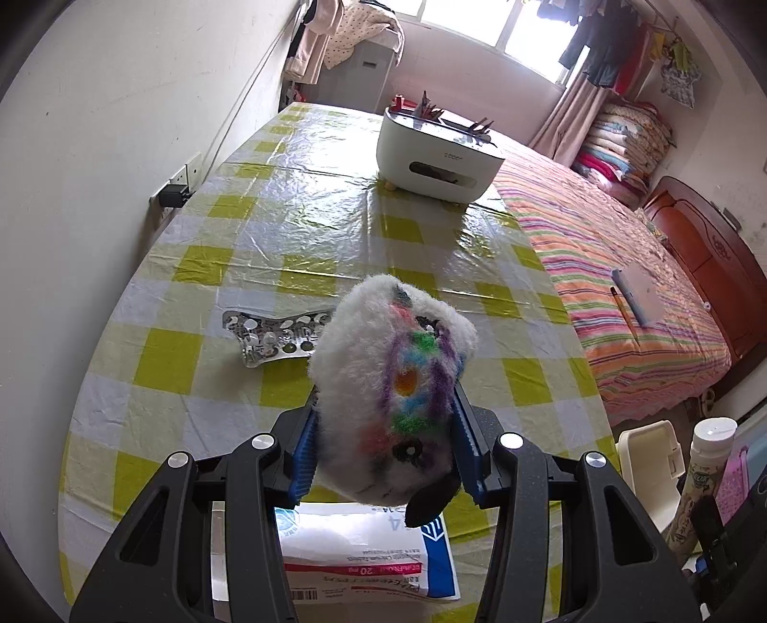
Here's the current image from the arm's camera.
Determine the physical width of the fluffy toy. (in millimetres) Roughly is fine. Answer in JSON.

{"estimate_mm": 51}

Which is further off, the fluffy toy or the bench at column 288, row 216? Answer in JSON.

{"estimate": "bench"}

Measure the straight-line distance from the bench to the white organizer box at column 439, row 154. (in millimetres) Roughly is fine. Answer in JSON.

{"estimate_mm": 234}

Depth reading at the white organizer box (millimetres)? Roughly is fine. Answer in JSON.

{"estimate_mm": 385}

